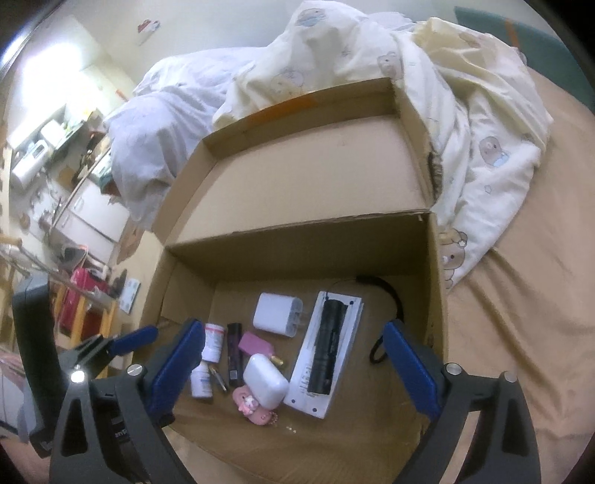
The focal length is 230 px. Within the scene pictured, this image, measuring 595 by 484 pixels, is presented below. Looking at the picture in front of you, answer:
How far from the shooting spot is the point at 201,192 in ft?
0.936

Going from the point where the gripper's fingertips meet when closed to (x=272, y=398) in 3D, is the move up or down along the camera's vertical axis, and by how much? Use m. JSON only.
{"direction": "down", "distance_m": 0.097}

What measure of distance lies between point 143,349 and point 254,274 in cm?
16.4

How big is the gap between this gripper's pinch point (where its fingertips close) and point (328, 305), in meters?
0.085

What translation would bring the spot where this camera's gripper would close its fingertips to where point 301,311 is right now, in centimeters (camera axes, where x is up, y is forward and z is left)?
(-2.1, 11.2, -0.5)

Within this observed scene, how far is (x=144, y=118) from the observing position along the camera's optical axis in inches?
14.71

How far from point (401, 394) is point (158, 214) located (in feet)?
1.093

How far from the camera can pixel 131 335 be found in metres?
0.177

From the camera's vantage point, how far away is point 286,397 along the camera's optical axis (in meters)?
0.191

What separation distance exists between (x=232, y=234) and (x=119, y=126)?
1.620 ft

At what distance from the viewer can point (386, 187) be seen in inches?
6.06

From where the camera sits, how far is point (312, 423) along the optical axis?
0.602 ft

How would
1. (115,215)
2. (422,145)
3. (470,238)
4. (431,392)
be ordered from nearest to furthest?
(431,392) → (422,145) → (470,238) → (115,215)

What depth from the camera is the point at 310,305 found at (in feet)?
0.808

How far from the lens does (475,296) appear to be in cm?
17.3

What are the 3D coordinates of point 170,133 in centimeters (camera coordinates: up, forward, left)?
(29.1, 41.8, 29.4)

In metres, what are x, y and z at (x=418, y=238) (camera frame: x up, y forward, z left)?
(0.015, 0.153, -0.091)

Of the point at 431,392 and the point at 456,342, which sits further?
the point at 456,342

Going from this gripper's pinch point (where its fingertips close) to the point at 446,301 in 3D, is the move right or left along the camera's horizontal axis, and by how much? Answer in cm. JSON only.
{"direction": "right", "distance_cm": 8.0}

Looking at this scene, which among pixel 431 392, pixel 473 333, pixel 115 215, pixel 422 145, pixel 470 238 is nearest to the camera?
pixel 431 392

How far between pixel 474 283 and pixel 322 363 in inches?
6.66

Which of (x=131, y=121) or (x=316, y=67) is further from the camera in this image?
(x=131, y=121)

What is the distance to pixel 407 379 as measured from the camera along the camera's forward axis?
77 mm

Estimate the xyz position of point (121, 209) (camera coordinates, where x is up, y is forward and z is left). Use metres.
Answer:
(0.581, 2.135, 2.113)

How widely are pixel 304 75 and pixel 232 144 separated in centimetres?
15.2

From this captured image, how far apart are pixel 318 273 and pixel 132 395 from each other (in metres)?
0.210

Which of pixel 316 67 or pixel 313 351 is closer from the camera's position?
pixel 313 351
